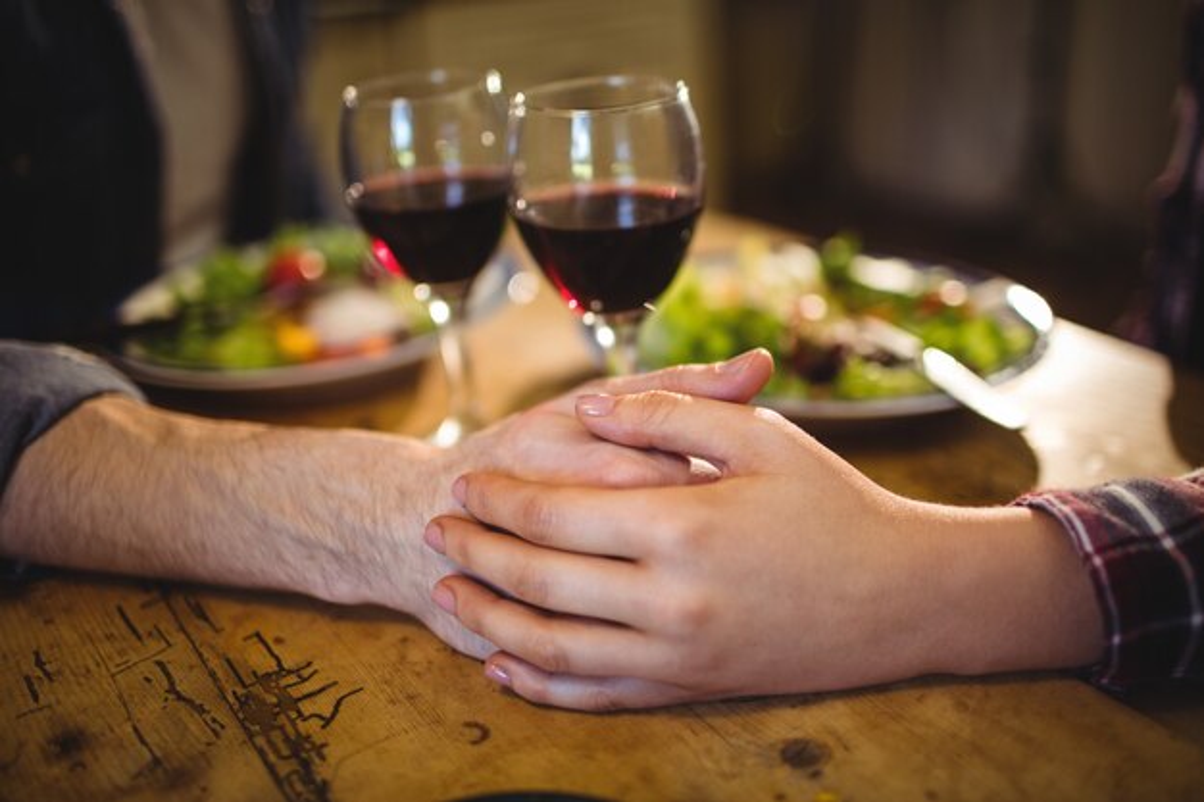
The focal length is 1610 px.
Can u tell how long the second plate of salad @ (x=833, y=333) is
Report lengths in mm. Don't use digits.
=> Two hundred forty-two millimetres.
What's the minimum gripper opening that fits around the wine glass @ (x=429, y=197), in mm? Don't use digits.
=> Eighty-seven millimetres.
Depth estimate for the second plate of salad @ (x=833, y=333), please. Report lengths in mm. Don't use digits.
=> Nine hundred seventy-one millimetres.
